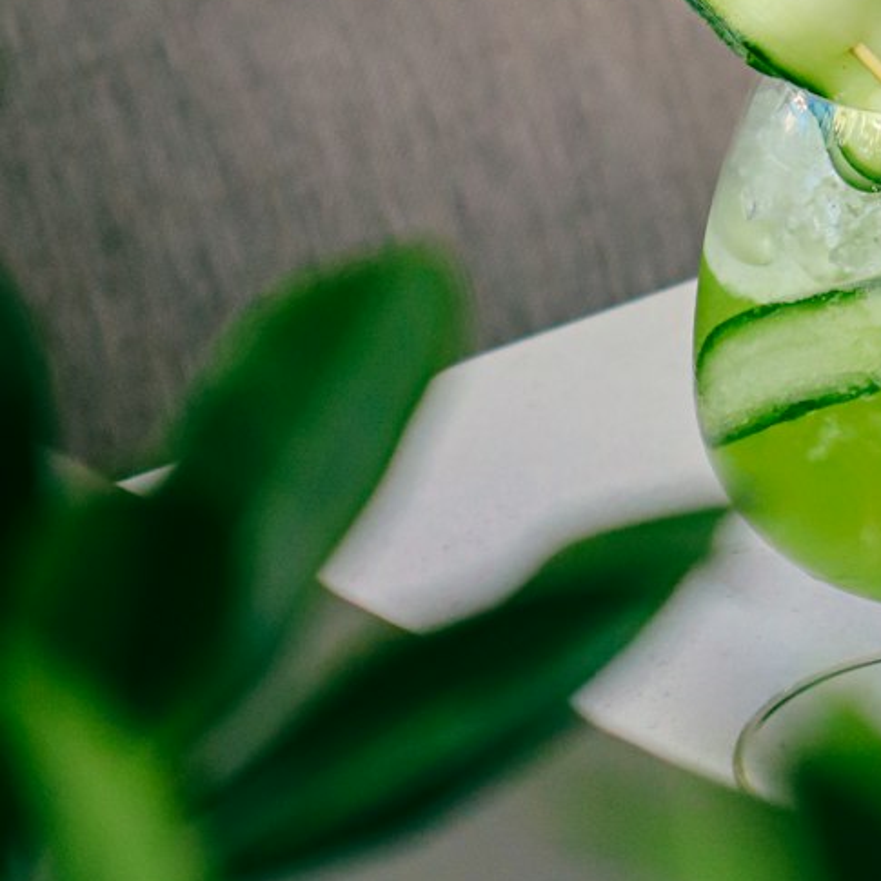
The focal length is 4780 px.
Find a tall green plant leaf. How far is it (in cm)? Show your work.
Location: (445, 707)
Edges: (217, 860), (718, 522)
Span in the image = sqrt((718 - 217)^2 + (860 - 522)^2) = 604 px
Physical span: about 6.5 cm
Depth = focal length * physical span / span in the image = 4780 * 6.5 / 604 = 51.4 cm
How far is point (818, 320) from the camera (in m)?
0.888
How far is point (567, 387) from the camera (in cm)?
114.6
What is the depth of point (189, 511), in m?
0.508
